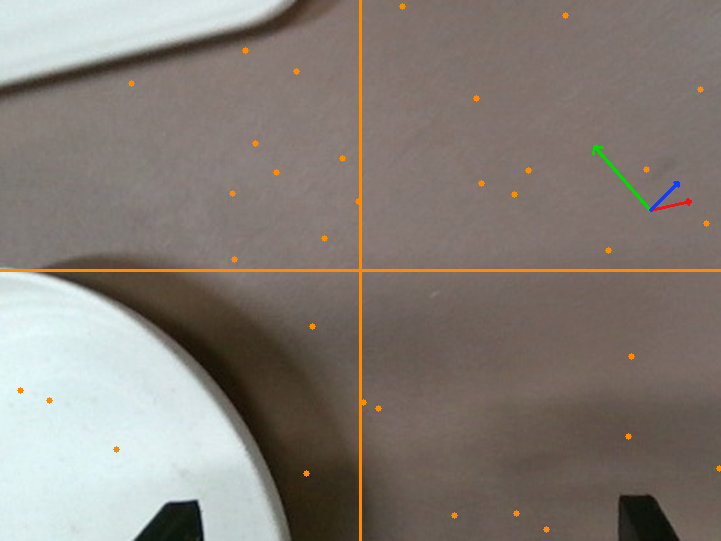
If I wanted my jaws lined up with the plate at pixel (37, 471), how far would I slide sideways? Left by 13.3 centimetres.
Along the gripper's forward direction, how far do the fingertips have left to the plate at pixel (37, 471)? 7.4 centimetres.
